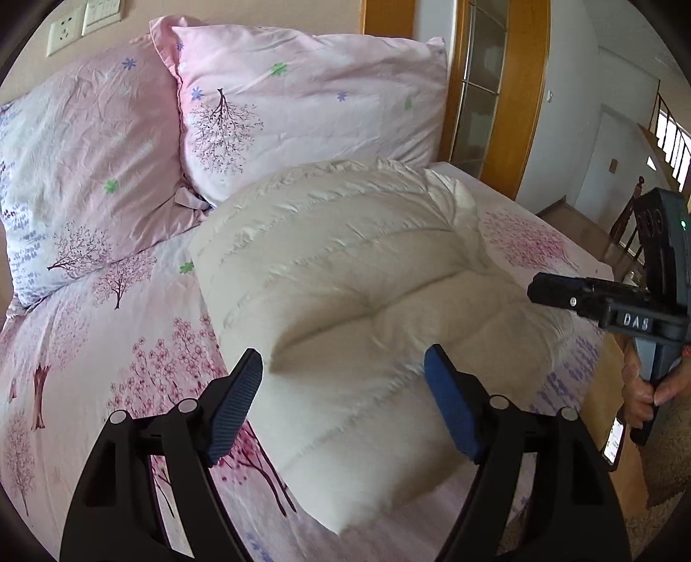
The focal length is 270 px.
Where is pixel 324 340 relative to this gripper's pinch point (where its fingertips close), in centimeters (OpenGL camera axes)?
(-1.0, 0.6, -0.2)

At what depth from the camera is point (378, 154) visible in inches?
18.34

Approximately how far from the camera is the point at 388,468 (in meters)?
0.084

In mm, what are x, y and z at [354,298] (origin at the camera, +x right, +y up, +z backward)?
(6, -9, -151)

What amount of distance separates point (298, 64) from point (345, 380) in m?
0.407

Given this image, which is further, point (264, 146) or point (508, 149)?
point (508, 149)

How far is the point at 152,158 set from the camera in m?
0.297

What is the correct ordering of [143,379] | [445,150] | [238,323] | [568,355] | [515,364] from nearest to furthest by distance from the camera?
1. [515,364]
2. [238,323]
3. [143,379]
4. [568,355]
5. [445,150]

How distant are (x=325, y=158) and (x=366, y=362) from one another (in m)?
0.394

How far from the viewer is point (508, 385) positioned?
115 millimetres

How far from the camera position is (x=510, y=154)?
1358 millimetres

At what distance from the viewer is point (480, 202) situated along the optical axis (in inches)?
20.81

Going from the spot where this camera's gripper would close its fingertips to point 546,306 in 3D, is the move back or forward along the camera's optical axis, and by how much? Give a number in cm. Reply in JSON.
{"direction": "forward", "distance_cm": 3.7}

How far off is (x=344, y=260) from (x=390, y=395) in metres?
0.087

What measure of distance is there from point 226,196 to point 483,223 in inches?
18.42

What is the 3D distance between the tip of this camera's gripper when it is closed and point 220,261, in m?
0.128

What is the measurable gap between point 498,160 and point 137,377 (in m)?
1.982

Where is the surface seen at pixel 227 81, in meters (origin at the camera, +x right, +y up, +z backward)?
(-0.173, 0.297, -0.281)

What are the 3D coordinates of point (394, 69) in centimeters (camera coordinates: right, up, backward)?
(8.8, 37.3, -34.9)

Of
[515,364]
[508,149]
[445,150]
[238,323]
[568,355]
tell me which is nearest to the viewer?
[515,364]

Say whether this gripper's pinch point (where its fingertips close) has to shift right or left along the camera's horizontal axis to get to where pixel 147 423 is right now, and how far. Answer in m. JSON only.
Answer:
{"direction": "left", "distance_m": 0.063}

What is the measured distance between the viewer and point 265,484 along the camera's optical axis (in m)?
0.148

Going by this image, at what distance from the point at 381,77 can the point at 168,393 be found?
20.84 inches

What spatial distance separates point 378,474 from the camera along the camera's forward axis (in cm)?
8.3

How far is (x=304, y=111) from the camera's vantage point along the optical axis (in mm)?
356

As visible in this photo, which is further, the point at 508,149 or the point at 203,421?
the point at 508,149
